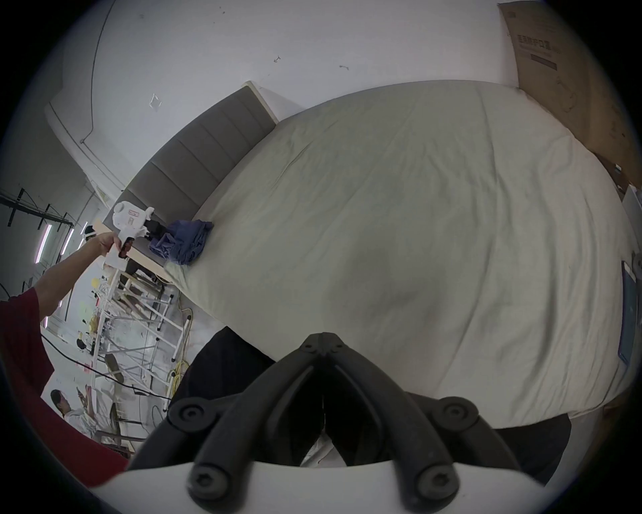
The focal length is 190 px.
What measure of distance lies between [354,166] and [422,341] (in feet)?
1.10

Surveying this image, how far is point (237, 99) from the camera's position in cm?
79.6

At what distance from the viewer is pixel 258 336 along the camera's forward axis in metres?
0.25

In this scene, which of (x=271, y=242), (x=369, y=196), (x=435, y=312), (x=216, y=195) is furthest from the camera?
(x=216, y=195)

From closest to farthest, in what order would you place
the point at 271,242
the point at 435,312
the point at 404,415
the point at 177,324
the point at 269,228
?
the point at 404,415 < the point at 435,312 < the point at 271,242 < the point at 269,228 < the point at 177,324

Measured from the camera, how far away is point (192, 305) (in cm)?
121.9

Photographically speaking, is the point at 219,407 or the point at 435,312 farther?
the point at 435,312

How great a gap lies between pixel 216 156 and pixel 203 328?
1042 millimetres

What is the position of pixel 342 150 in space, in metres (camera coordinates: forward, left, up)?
(0.418, -0.052, 0.263)

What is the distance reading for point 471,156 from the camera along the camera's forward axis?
0.774 feet

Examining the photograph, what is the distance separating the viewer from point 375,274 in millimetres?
220

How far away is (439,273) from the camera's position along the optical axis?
0.18 metres

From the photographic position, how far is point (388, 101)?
0.51 metres

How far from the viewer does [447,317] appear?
157 mm

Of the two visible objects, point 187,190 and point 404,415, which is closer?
point 404,415

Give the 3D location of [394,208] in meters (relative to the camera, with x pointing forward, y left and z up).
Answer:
(0.258, -0.107, 0.071)

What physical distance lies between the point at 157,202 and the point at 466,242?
38.61 inches

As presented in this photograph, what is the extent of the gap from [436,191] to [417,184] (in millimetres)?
35

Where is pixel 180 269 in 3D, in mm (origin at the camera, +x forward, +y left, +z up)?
(511, 459, -39)

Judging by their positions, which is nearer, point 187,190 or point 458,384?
point 458,384

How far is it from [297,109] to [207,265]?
3.706 feet

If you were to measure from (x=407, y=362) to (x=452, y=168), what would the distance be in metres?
0.30

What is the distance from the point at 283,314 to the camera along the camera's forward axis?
25.0 centimetres
